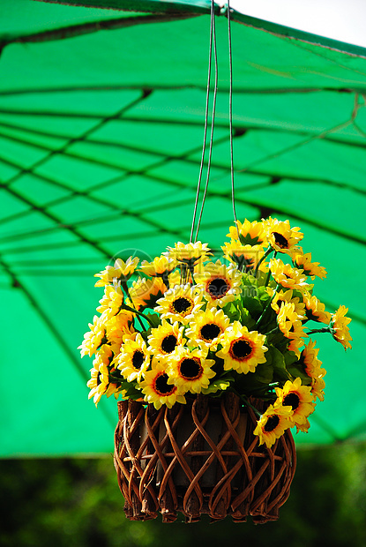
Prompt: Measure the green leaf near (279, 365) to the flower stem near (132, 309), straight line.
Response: Estimated: 17.3 cm.

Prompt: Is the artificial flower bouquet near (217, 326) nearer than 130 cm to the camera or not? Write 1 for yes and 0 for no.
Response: 1

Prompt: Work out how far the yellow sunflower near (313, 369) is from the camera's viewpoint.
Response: Roughly 96.7 cm from the viewpoint.

